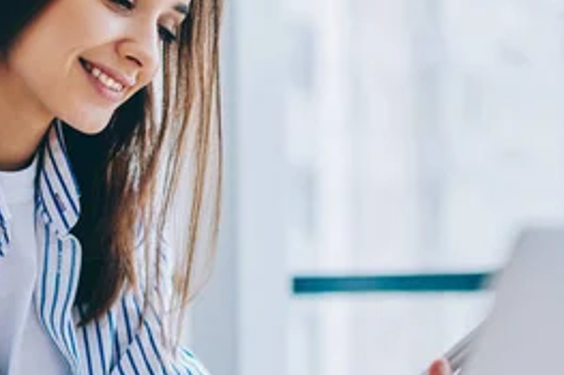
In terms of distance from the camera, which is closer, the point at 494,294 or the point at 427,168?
the point at 494,294

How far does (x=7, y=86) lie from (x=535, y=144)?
7.12 ft

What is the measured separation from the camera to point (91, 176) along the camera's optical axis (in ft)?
4.52

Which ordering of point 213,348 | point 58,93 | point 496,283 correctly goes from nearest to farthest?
point 496,283 → point 58,93 → point 213,348

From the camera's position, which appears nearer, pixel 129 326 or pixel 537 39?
pixel 129 326

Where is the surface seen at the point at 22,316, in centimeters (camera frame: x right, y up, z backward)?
(-26, -13, -118)

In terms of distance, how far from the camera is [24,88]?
127cm

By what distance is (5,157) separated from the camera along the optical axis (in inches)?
50.5

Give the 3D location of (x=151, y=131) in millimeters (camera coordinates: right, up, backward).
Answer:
(-158, 67, -1418)

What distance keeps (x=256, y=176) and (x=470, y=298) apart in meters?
0.65

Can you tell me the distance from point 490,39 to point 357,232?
0.66 metres

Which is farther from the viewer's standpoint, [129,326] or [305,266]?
[305,266]

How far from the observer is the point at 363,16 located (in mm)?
3468

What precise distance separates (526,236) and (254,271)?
2708mm

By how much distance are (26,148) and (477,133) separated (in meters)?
2.15

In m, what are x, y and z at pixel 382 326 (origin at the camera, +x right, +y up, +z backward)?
(0.27, -0.38, -3.20)

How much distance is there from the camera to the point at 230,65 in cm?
314

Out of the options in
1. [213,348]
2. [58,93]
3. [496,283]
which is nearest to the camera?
[496,283]

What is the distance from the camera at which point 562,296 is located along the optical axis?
19.3 inches

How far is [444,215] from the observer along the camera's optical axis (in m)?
3.32

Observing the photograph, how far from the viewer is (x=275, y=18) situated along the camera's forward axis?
327 centimetres

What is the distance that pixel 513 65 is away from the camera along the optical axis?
3.23m

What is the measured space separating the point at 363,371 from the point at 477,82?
33.6 inches
